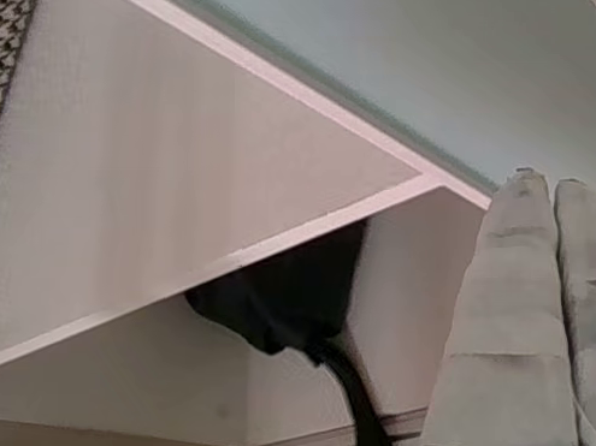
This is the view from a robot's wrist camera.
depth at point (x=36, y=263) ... 72 centimetres
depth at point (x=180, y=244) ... 59 centimetres
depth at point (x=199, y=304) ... 115 centimetres
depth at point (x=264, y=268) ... 106 centimetres
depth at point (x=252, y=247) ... 53 centimetres
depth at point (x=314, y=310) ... 105 centimetres
